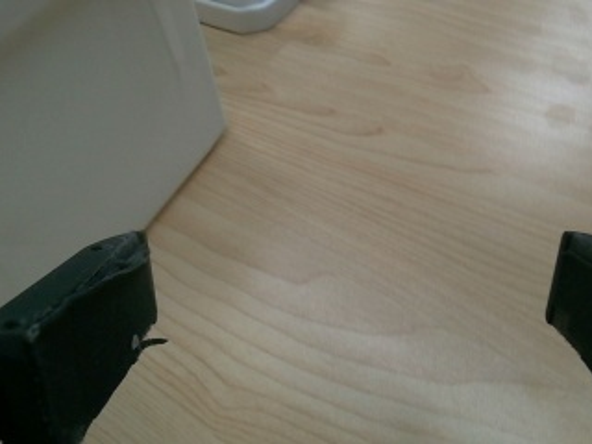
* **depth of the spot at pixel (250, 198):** 22.2 cm.
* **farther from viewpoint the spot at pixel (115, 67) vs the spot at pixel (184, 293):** The spot at pixel (184, 293).
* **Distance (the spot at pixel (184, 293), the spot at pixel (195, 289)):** 0.5 cm.
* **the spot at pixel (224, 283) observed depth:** 19.7 cm.
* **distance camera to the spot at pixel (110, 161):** 17.3 cm.
